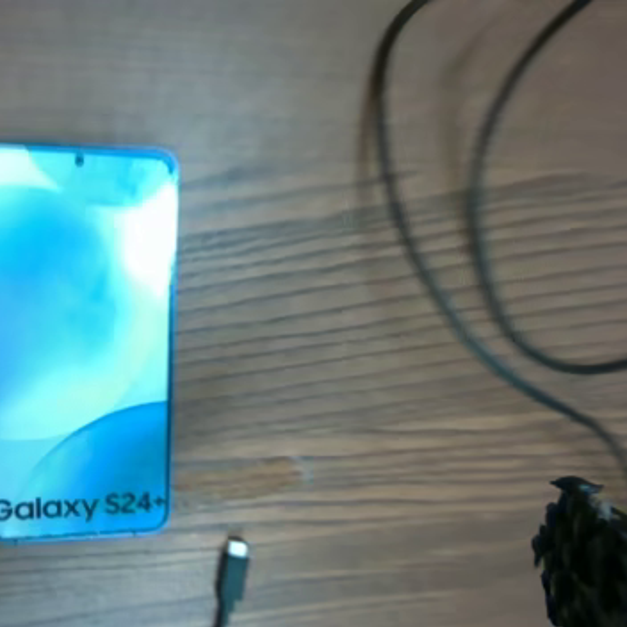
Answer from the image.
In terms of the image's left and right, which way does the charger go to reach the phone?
Left

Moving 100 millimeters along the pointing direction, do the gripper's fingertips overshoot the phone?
Nope

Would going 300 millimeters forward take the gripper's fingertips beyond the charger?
Yep

